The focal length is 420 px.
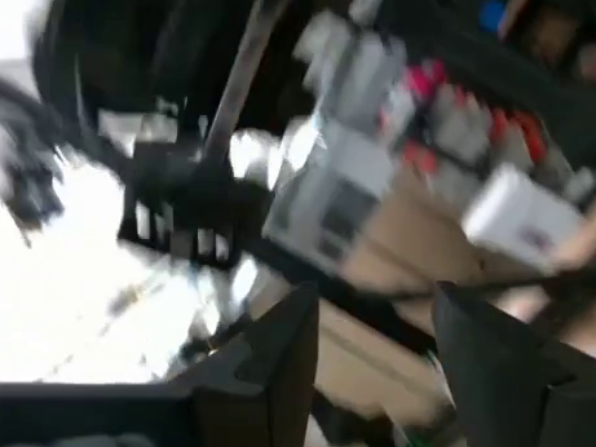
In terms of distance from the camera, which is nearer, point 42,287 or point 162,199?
point 162,199

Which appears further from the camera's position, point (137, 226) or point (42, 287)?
point (42, 287)

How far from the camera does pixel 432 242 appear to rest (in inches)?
136.18

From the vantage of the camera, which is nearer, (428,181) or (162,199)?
(162,199)

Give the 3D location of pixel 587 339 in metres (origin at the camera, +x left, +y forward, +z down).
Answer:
(-0.331, 0.447, 0.132)

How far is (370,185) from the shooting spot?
4135 mm

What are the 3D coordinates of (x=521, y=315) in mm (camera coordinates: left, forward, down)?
(-334, 594, 138)

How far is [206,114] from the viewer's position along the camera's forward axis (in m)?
0.209

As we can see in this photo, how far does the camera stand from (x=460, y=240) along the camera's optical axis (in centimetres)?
362.3

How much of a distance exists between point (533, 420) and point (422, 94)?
2.766 meters

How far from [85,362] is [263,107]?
12.621 feet

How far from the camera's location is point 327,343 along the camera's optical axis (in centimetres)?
228.3

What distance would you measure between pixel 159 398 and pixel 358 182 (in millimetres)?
4210

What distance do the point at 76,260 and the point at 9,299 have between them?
486mm

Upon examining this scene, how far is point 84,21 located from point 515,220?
86.90 inches

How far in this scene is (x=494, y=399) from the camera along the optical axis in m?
0.070

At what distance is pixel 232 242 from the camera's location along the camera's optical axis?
20.9cm

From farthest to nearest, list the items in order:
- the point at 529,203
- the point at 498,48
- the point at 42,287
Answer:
the point at 42,287 > the point at 529,203 > the point at 498,48

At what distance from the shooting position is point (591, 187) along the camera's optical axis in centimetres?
220.3

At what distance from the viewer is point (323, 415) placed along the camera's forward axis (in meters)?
0.705

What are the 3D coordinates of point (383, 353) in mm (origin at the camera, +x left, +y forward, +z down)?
(-477, 2282, 721)

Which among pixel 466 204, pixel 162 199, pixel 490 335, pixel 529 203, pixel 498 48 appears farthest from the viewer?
pixel 466 204

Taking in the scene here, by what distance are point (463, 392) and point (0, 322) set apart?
347.8cm
